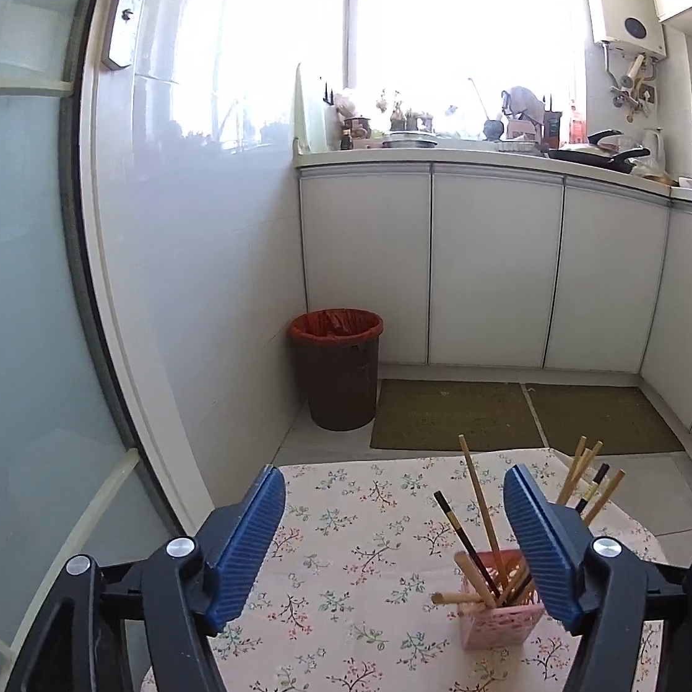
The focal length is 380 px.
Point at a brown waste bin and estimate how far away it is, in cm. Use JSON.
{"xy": [333, 344], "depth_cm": 95.4}
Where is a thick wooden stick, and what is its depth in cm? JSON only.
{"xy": [497, 559], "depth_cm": 33.2}
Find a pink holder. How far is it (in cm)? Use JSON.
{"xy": [505, 626], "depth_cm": 29.6}
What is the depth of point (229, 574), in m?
0.071
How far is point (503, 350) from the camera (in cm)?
124.7
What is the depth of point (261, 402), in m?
0.914
